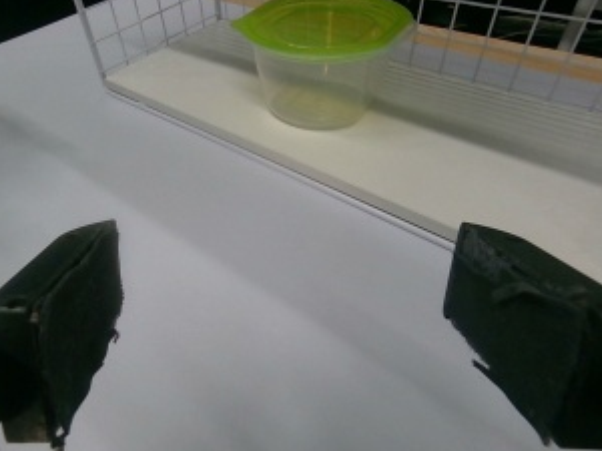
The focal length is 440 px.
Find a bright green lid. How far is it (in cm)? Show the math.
Position in the image: (314, 25)
Endpoints: (233, 25), (410, 25)
Apparent span = 410 − 233 = 177 px
True span ≈ 10.9 cm
Depth = focal length × true span / apparent span = 440 × 10.9 / 177 = 27.1 cm
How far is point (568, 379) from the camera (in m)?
0.06
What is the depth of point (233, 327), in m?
0.21
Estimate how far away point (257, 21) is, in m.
0.29
